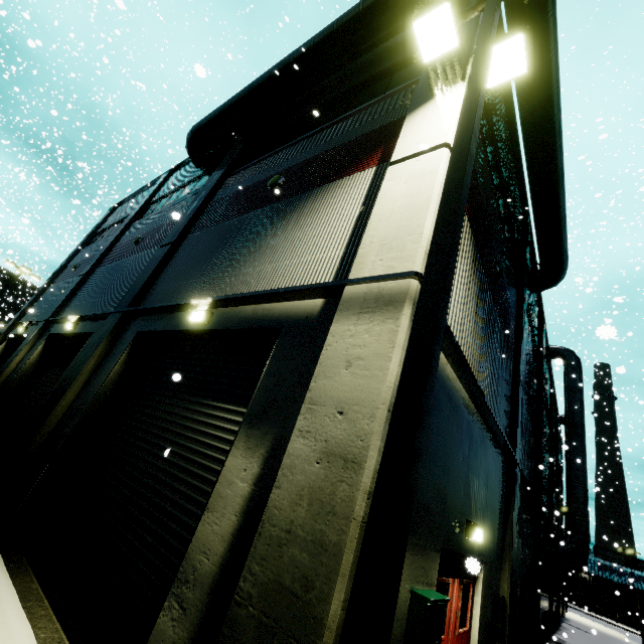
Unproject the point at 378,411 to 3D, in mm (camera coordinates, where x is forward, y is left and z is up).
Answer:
(2951, -521, -816)

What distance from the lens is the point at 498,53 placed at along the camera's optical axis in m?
5.46

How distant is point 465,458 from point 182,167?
18859 mm

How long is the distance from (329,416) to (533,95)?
1057 centimetres

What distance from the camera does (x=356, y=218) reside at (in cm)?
532

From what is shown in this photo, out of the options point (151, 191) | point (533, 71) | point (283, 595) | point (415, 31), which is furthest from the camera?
point (151, 191)

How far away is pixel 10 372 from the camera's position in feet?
41.3

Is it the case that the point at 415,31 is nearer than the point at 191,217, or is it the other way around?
the point at 415,31

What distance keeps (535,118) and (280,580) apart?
39.5 feet

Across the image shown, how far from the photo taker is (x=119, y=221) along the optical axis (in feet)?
64.0

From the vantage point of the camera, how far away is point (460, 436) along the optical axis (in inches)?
216

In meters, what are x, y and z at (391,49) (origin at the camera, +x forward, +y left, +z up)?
(9.22, -2.00, 7.79)

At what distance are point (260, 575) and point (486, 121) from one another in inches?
426

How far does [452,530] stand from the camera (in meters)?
5.01

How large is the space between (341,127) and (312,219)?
3497mm

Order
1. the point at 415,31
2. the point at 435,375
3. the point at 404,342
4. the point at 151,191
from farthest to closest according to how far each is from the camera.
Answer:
the point at 151,191 → the point at 415,31 → the point at 404,342 → the point at 435,375

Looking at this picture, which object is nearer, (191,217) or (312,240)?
(312,240)

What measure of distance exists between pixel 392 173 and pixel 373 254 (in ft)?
5.71

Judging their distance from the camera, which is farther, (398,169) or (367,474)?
(398,169)

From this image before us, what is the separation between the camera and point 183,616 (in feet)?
10.2

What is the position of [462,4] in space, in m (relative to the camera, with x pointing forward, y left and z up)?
(7.57, -3.30, 7.46)

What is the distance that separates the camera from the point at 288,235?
631 cm

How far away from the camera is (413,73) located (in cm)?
775
